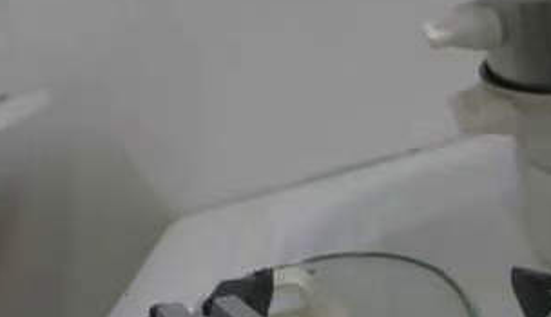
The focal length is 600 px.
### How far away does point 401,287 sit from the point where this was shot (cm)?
46.4 centimeters

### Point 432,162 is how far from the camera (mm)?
698 millimeters

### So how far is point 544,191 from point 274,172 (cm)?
44.5 centimeters

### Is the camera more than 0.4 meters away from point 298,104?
yep

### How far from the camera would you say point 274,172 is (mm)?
782 millimeters

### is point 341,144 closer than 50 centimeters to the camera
nope

